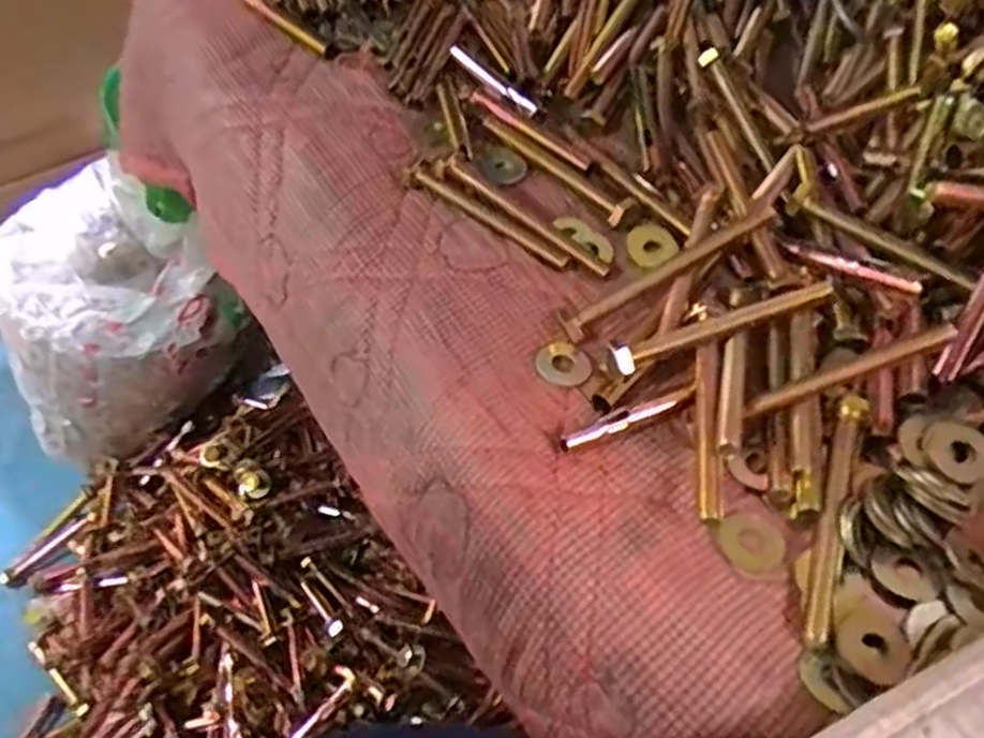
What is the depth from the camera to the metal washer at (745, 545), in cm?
30.2
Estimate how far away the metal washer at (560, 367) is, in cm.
35.4
